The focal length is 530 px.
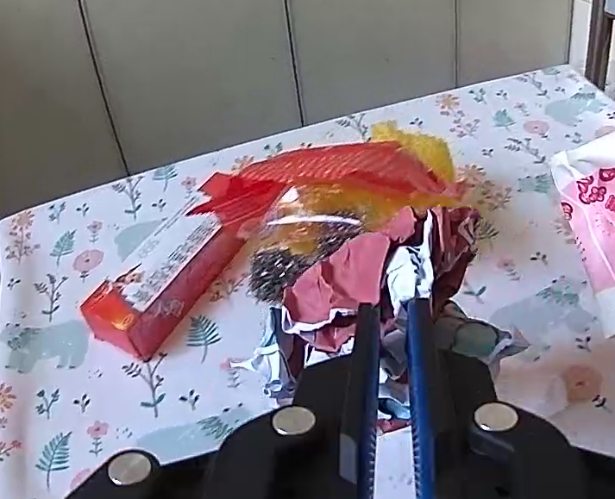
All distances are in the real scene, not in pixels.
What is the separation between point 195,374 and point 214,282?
0.07 meters

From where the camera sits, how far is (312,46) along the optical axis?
3.435ft

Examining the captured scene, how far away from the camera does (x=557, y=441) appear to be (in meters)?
0.07

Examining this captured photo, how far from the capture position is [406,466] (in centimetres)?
20.7

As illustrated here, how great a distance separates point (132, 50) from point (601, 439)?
985 millimetres

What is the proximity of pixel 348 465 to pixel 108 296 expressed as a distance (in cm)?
22.9

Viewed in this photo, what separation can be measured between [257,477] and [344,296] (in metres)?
0.08

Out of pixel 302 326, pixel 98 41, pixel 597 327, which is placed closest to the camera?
pixel 302 326

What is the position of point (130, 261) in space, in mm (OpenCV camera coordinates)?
(-102, 9, 296)

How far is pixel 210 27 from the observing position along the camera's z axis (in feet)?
3.14

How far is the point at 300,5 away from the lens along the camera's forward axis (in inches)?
38.80

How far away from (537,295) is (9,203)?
1086 mm

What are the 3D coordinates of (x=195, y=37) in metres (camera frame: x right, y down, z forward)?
(-0.228, -0.401, 0.958)

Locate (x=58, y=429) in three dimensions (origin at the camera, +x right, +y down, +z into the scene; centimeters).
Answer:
(-12.9, 9.3, 24.0)

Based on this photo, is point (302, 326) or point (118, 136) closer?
point (302, 326)

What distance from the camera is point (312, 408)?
0.09m

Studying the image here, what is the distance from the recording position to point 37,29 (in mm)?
843

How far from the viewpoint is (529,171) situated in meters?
0.35

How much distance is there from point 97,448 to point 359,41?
3.342 feet

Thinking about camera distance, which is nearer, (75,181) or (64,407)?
(64,407)

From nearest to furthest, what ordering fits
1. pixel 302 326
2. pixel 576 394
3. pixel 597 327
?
pixel 302 326
pixel 576 394
pixel 597 327

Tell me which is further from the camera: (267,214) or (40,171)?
(40,171)

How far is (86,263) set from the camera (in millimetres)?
337
